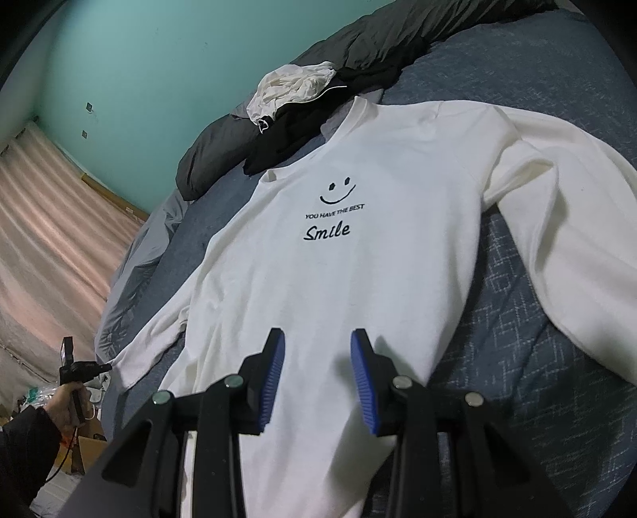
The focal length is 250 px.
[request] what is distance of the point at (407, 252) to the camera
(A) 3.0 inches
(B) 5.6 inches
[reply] (B) 5.6 inches
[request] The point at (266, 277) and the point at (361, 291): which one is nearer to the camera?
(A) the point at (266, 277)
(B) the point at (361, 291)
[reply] (B) the point at (361, 291)
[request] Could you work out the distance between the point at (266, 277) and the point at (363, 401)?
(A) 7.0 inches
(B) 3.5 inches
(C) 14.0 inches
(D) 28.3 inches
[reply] (A) 7.0 inches
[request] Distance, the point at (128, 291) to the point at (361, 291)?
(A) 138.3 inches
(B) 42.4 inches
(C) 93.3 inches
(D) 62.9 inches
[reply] (B) 42.4 inches
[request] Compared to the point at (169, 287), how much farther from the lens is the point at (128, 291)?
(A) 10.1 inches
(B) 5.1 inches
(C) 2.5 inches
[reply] (A) 10.1 inches
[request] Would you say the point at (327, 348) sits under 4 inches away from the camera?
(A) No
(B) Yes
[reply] (A) No
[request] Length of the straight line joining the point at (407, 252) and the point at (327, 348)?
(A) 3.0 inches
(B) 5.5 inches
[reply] (A) 3.0 inches
